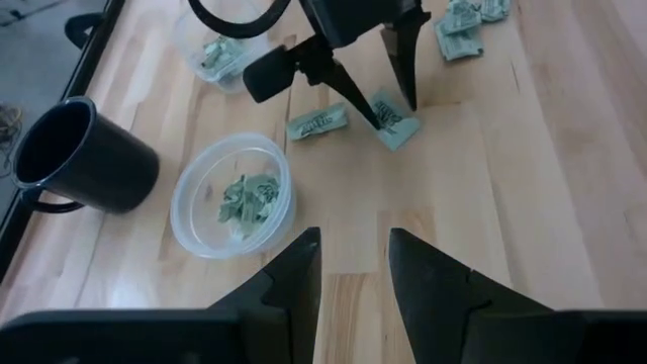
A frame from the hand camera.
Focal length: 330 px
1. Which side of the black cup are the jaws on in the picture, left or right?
right
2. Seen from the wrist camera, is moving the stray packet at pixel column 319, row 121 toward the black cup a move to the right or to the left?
left
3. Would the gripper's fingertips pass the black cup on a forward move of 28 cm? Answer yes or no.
Yes
